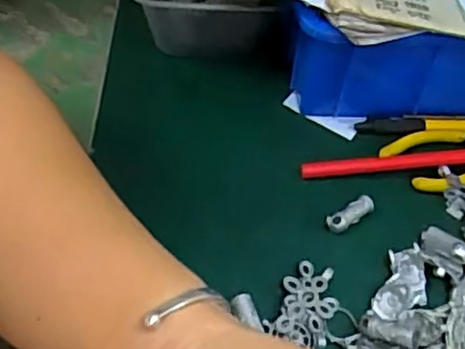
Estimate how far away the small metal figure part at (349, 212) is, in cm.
36.8
